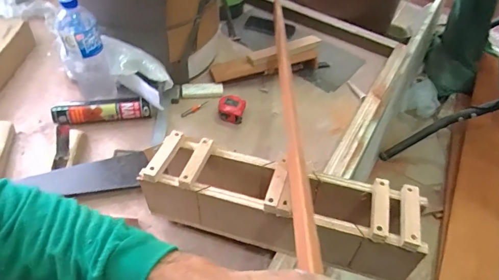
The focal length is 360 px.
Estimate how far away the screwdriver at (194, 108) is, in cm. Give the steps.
Edges: (180, 115), (208, 101)
Physical span across the line of sight: about 7.6 cm
Apparent span = sqrt((208 - 180)^2 + (115 - 101)^2) = 31 px
Distance from the camera = focal length * physical span / apparent span = 360 * 7.6 / 31 = 88.3 cm
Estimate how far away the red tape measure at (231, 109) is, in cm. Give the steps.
Edges: (232, 94), (232, 123)
Physical span across the line of sight: about 7.0 cm
Apparent span = 123 - 94 = 29 px
Distance from the camera = focal length * physical span / apparent span = 360 * 7.0 / 29 = 86.9 cm
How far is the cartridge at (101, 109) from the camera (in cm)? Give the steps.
Edges: (51, 115), (150, 106)
Physical span across the line of sight: about 23.2 cm
Apparent span = sqrt((150 - 51)^2 + (115 - 106)^2) = 99 px
Distance from the camera = focal length * physical span / apparent span = 360 * 23.2 / 99 = 84.4 cm
